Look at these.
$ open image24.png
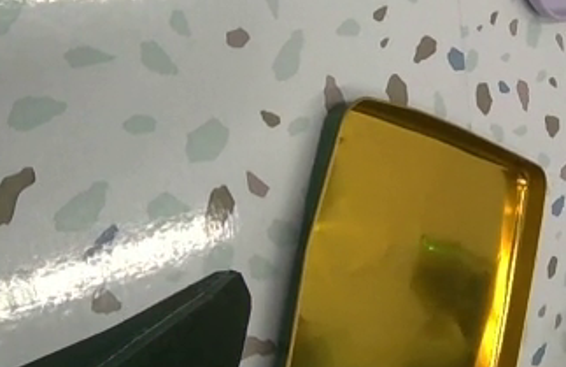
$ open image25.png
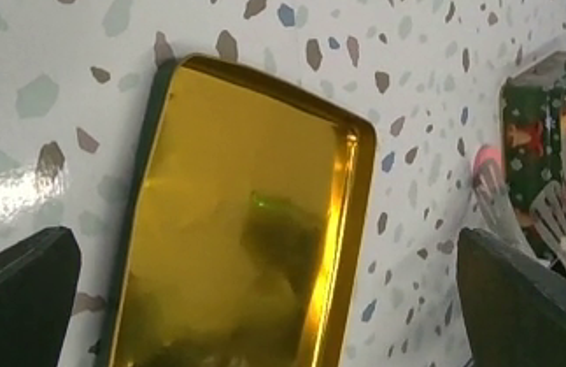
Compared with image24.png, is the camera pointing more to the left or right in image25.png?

right

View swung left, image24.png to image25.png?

no

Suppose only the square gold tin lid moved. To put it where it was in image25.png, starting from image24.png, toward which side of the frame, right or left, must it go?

left

